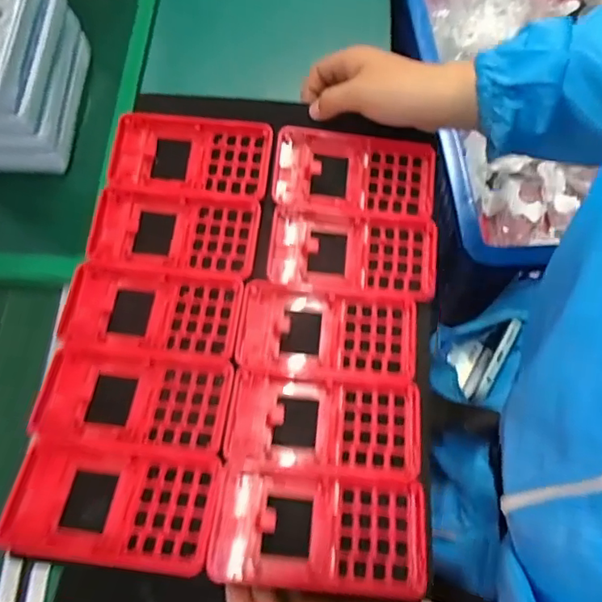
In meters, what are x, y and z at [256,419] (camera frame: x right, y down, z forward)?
(-0.029, 0.078, 0.361)

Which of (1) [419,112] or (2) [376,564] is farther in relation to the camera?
(1) [419,112]

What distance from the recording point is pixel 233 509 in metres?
0.329

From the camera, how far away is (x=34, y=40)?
1.654 feet

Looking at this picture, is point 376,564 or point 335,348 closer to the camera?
point 376,564

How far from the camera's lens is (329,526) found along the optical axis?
12.97 inches

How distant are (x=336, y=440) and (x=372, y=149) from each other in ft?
0.731

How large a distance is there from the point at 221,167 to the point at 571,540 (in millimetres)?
334

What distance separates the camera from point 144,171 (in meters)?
0.418

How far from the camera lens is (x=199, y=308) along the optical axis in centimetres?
39.4

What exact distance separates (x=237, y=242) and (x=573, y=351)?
253mm

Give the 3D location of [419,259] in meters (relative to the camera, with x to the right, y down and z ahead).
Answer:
(0.091, -0.032, 0.401)

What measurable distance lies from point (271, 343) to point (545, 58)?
10.43 inches

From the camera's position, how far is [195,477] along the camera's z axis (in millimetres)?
344

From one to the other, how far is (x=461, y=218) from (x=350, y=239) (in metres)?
0.157

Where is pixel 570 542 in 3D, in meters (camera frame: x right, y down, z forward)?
(0.103, 0.092, 0.205)

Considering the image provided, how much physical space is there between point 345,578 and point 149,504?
125 mm

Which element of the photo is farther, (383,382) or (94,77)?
(94,77)

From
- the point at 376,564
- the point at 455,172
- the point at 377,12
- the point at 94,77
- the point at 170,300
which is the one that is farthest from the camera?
the point at 377,12

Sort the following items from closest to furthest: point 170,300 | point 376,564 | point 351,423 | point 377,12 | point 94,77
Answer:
point 376,564 → point 351,423 → point 170,300 → point 94,77 → point 377,12

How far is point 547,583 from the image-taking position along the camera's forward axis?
0.213 metres

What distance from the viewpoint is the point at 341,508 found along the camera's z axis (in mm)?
335

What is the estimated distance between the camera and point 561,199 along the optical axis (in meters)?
0.620
